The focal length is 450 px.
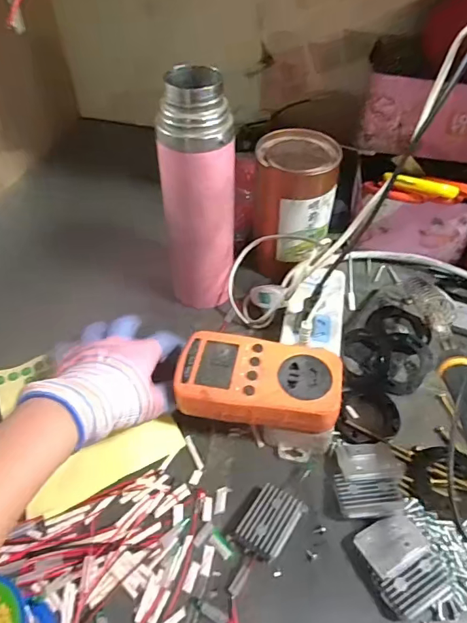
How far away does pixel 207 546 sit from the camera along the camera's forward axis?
1.083ft

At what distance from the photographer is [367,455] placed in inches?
14.23

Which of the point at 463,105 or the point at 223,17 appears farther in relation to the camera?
the point at 223,17

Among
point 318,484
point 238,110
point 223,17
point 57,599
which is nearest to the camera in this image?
point 57,599

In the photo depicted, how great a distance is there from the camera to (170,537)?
33.5cm

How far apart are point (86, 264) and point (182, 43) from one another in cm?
35.4

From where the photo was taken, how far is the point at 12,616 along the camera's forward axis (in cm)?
25.4

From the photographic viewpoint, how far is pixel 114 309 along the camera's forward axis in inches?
20.01

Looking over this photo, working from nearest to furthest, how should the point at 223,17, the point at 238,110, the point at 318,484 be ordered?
the point at 318,484, the point at 223,17, the point at 238,110

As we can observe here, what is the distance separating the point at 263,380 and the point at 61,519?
0.616 feet

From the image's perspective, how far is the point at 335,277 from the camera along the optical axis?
47.4 cm

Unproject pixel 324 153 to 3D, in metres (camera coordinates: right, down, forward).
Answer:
(0.090, -0.156, 0.448)

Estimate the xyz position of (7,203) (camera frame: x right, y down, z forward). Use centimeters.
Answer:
(-30.7, -14.6, 61.4)

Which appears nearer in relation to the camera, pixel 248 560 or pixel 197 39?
pixel 248 560

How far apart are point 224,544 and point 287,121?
59.1 cm

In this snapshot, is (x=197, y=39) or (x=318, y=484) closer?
(x=318, y=484)

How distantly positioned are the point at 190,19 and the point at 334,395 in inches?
22.18

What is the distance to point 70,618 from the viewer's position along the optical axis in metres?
0.30

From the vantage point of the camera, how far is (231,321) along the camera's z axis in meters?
0.48

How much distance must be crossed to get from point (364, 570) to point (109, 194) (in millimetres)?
511

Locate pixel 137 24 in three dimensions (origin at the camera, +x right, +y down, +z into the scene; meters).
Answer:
(-0.132, -0.393, 0.619)

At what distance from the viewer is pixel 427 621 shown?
0.30 metres

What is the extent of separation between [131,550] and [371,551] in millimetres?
171
